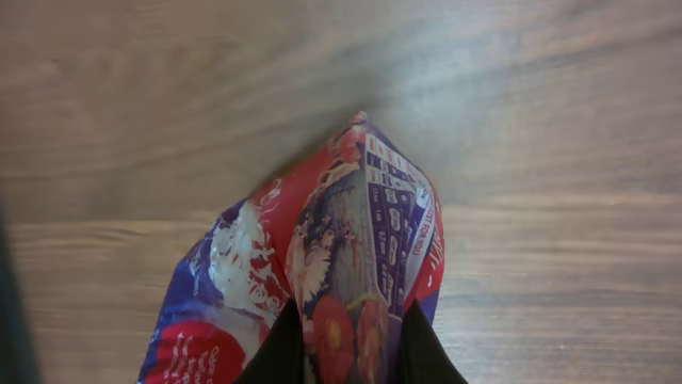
- From the camera, how far is point x=212, y=173 (millimeters)?
= 262
- At what distance from the camera does point x=296, y=150 appear (millimeters)?
= 251
- Where along the depth axis is point x=662, y=141, counting from the camera (millimeters)?
= 222
- I need the actual distance from point x=212, y=173 to point x=444, y=162, not the on-screen one. (in millimeters)
= 171
- What's the distance from my viewpoint to point x=151, y=108 (millimeters)?
= 258
